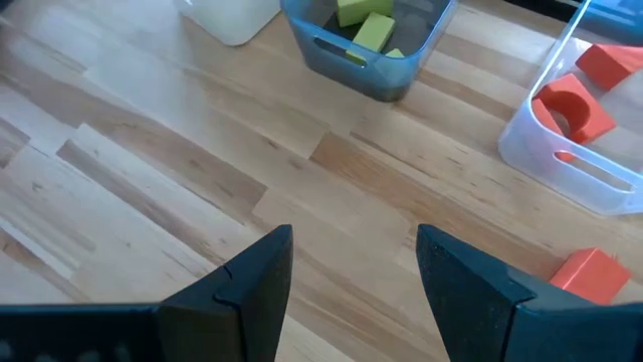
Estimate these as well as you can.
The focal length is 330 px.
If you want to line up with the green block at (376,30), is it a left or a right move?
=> Hmm, right.
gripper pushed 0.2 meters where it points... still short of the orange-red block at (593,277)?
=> No.
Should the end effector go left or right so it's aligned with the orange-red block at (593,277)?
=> I'm going with right.
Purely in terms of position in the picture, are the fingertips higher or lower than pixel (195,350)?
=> The fingertips are higher in the picture.
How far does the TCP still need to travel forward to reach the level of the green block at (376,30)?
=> About 0.28 meters along the axis.
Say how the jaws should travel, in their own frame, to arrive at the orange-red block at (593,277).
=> Shift 0.19 meters right, 0.10 meters down and 0.11 meters forward.
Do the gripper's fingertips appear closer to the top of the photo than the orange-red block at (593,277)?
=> Yes.
